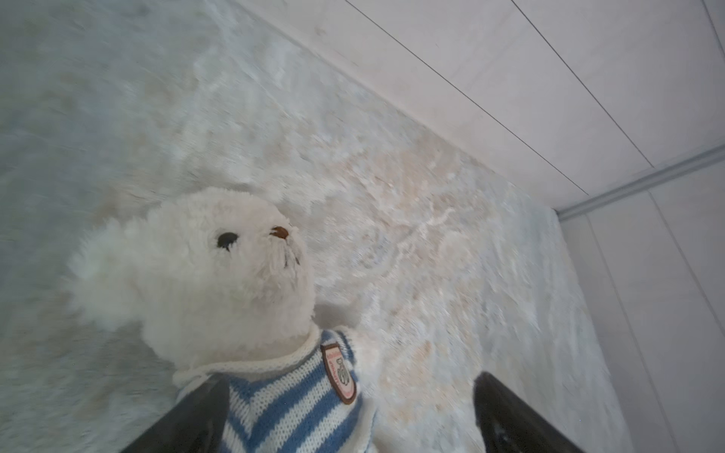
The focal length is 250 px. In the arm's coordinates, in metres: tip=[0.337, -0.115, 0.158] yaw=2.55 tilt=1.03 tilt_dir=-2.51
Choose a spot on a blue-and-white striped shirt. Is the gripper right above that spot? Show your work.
Blue-and-white striped shirt: at (290, 408)
Spot straight below the gripper: (283, 385)
Error right in the picture ≈ 0.005 m
Error up in the picture ≈ -0.011 m
Picture right, in the arm's axes = (cos(yaw), sin(yaw)) = (cos(2.55), sin(2.55)) = (-0.830, 0.558)
Picture up, in the arm's axes = (-sin(yaw), cos(yaw)) = (-0.558, -0.830)
Move = error right × picture right + error up × picture up = 0.005 × (-0.830, 0.558) + (-0.011) × (-0.558, -0.830) = (0.002, 0.012) m
New position = tip + move = (0.337, -0.115) + (0.002, 0.012) = (0.339, -0.103) m
Length of the move = √(0.002² + 0.012²) = 0.012 m
Lined up (within 0.02 m)? 0.012 < 0.02, so yes
